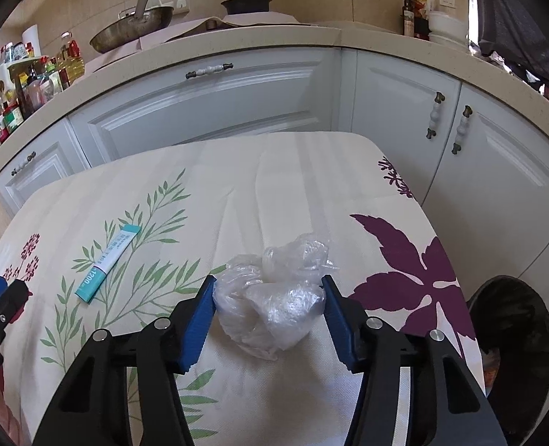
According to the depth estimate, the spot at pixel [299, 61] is 51.7 cm from the camera.
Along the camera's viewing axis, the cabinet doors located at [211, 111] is 52.8 cm out.
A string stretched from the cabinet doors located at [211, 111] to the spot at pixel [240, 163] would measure 38.8 cm.
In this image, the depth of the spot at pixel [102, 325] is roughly 11.8 cm.
